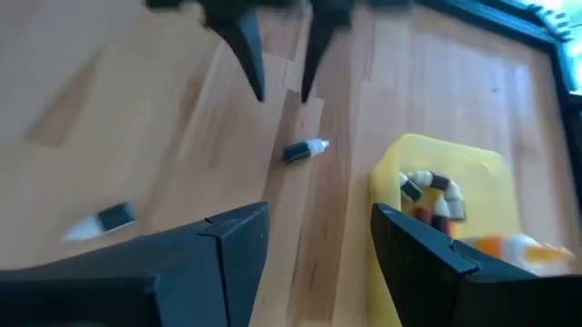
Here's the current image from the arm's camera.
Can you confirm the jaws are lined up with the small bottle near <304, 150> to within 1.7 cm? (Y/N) N.
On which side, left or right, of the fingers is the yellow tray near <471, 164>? Right.
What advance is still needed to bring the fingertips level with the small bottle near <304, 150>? 18.3 cm.
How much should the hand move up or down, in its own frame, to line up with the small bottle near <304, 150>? Down by 3.4 cm.
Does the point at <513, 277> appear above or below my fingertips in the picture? Below.
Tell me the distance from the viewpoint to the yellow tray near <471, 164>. 31.9 cm.
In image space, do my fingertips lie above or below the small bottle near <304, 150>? Below.
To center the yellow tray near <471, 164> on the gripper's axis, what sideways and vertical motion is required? Right by 17.9 cm, then down by 5.7 cm.
